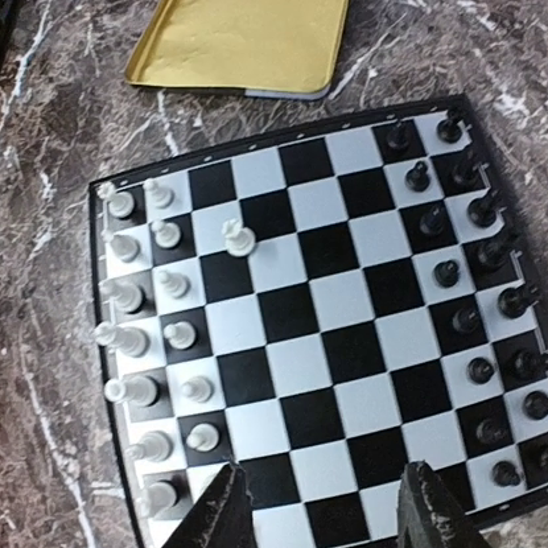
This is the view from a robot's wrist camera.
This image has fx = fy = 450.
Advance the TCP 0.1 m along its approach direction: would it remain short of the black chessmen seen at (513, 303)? yes
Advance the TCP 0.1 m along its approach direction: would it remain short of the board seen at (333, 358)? yes
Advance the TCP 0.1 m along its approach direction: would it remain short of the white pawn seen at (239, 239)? yes
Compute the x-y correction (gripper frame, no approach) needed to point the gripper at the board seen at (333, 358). right 0.005 m; down 0.076 m
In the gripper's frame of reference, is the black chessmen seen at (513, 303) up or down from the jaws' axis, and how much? down 0.047 m
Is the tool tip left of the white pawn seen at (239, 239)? no
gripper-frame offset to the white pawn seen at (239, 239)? left 0.051 m; down 0.020 m; forward 0.184 m
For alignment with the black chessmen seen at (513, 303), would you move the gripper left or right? right
